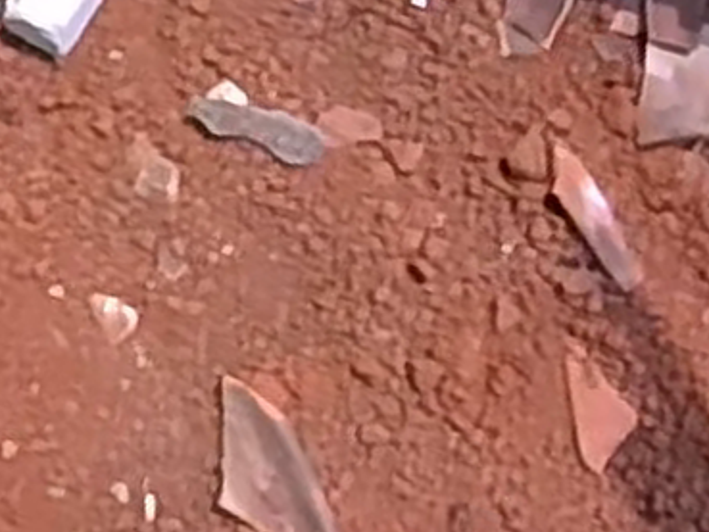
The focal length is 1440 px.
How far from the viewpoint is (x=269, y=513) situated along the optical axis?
4.682ft

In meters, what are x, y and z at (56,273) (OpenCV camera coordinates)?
(-0.310, 0.008, 1.491)

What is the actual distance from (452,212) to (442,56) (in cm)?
17.4

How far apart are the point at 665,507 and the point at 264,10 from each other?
0.663m

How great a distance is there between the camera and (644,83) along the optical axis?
152.0cm

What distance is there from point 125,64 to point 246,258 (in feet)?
0.829

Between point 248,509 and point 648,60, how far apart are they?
0.622 metres

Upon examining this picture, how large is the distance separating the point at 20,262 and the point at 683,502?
71.3 centimetres

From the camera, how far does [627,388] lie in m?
1.459

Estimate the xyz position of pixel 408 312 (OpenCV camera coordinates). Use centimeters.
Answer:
(5.5, 4.7, 148.1)

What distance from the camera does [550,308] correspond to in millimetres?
1482

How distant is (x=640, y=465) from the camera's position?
1.454 metres

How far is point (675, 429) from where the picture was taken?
145.8 cm

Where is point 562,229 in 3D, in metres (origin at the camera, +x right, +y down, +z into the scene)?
(0.213, -0.038, 1.494)

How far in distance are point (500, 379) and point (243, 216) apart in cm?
31.4

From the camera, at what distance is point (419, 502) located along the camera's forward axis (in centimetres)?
144.6

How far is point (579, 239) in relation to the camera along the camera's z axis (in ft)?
4.883

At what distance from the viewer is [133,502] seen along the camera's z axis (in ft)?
4.690
